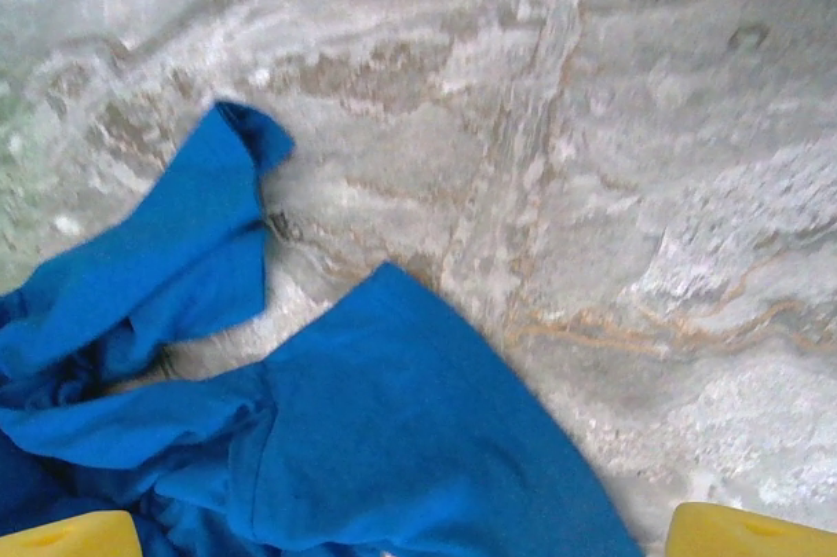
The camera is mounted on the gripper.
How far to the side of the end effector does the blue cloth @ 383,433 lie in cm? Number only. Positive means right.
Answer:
-0.8
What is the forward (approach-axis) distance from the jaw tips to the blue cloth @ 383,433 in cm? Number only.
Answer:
14.8
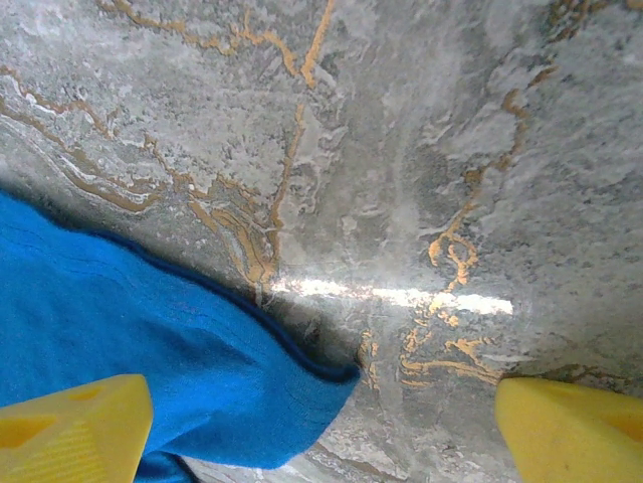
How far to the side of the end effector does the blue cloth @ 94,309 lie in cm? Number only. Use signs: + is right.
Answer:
-7.9
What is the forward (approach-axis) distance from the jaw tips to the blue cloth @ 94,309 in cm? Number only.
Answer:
4.2
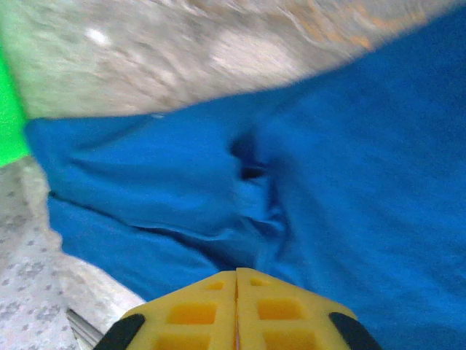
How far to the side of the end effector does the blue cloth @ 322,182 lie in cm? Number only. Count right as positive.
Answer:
+4.5
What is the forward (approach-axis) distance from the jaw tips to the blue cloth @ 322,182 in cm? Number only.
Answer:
6.3
